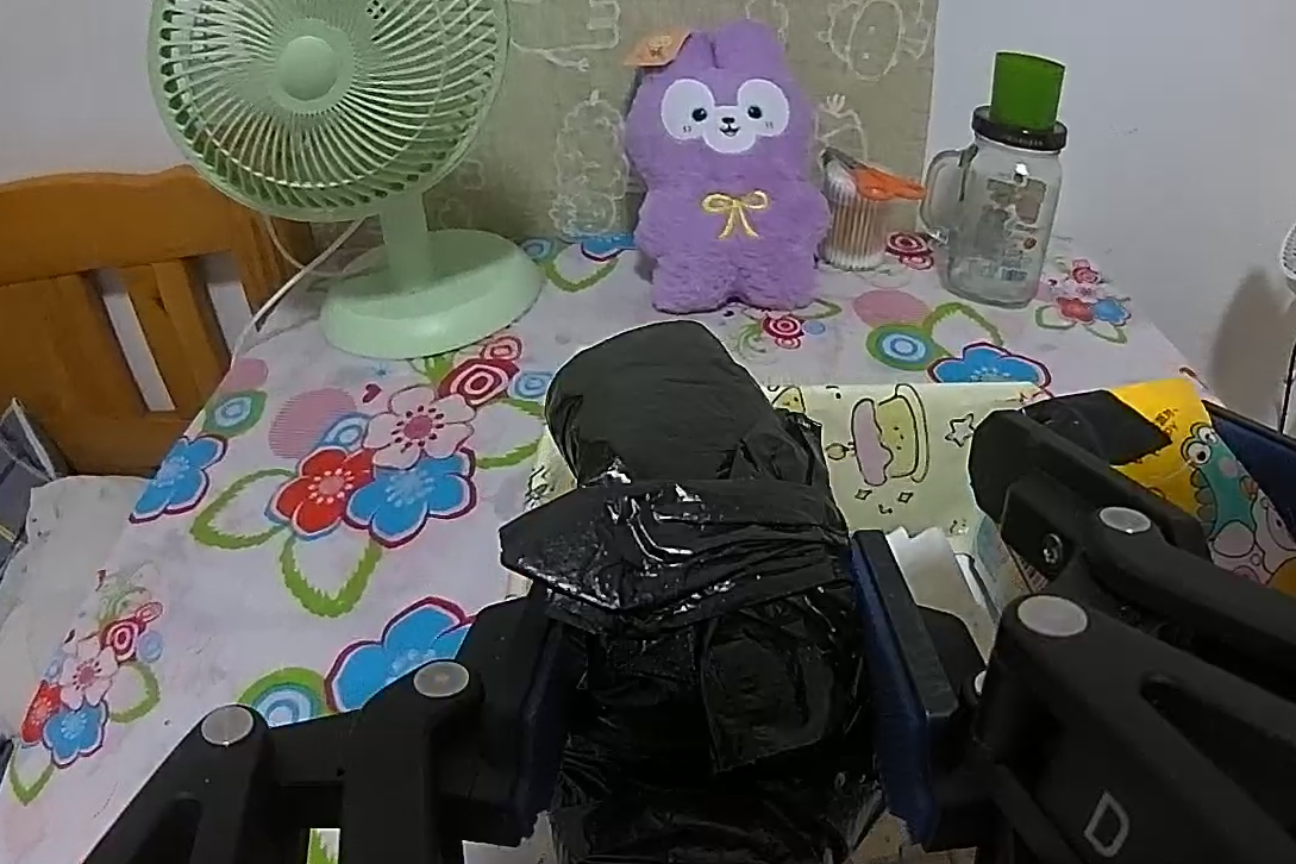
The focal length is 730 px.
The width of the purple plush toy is 11.7 centimetres.
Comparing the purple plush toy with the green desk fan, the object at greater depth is the purple plush toy.
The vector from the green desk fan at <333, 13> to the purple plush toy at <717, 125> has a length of 26.9 centimetres.
